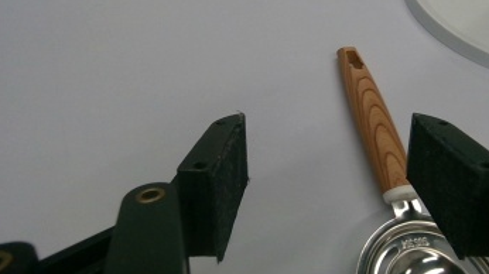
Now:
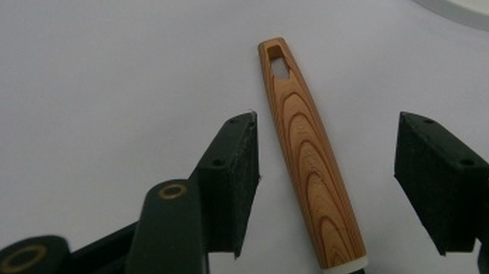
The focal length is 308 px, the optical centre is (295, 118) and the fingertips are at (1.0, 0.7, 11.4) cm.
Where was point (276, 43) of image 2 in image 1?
[352, 49]
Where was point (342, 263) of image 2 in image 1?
[401, 185]
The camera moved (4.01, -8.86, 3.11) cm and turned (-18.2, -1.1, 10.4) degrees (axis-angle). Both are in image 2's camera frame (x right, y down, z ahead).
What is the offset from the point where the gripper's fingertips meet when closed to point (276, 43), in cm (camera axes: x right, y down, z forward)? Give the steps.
Match in image 1: (352, 49)
Lens distortion: small
Without the rotation = (352, 49) rotated by (18.2, 1.1, -10.4) degrees = (342, -78)
Shift in y = -78 − 43 = -121 px
Pixels from centre = -78 − 118 = -196 px
Depth = (focal length × move down − pixels from centre × move ahead) / shift = (308 × (-8.86) − (-196) × 3.11) / (-121) = (-2728.88 − (-609.56)) / (-121) = -2119.32 / (-121) = 17.5 cm
Right of the camera = (x − centre x) × depth / focal length = (276 − 295) × 17.5 / 308 = -1.1 cm
Down from the camera = (y − centre y) × depth / focal length = (43 − 118) × 17.5 / 308 = -4.3 cm
Offset = (right, down, depth) − fingertips = (-1.1, -4.3, 17.5) − (1.0, 0.7, 11.4) = (-2.1, -5.0, 6.1) cm
Would the fingertips close on that exact spot? no
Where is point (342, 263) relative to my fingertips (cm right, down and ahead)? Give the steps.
Match in image 1: (401, 185)
Lens distortion: small
Without the rotation = (401, 185) rotated by (18.2, 1.1, -10.4) degrees = (408, 66)
Shift in y = 66 − 263 = -197 px
Pixels from centre = 66 − 118 = -52 px
Depth = (focal length × move down − pixels from centre × move ahead) / shift = (308 × (-8.86) − (-52) × 3.11) / (-197) = (-2728.88 − (-161.72)) / (-197) = -2567.16 / (-197) = 13.0 cm
Right of the camera = (x − centre x) × depth / focal length = (342 − 295) × 13.0 / 308 = 2.0 cm
Down from the camera = (y − centre y) × depth / focal length = (263 − 118) × 13.0 / 308 = 6.1 cm
Offset = (right, down, depth) − fingertips = (2.0, 6.1, 13.0) − (1.0, 0.7, 11.4) = (1.0, 5.4, 1.6) cm
Would the fingertips close on that exact spot? no
